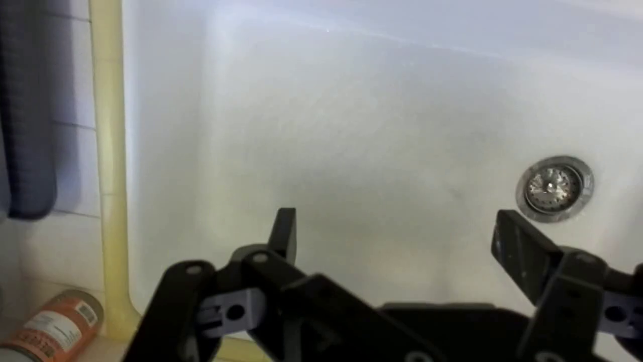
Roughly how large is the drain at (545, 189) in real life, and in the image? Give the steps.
True span ≈ 11.2 cm
Edge pixels: (516, 189), (592, 189)
Apparent span = 592 - 516 = 76 px
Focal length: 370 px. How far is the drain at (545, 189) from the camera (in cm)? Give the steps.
Depth = focal length · true span / apparent span = 370 · 11.2 / 76 = 54.5 cm
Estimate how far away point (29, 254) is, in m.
0.462
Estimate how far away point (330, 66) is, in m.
0.526
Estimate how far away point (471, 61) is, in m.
0.510
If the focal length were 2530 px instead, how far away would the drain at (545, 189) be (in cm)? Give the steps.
Depth = focal length · true span / apparent span = 2530 · 11.2 / 76 = 372.8 cm
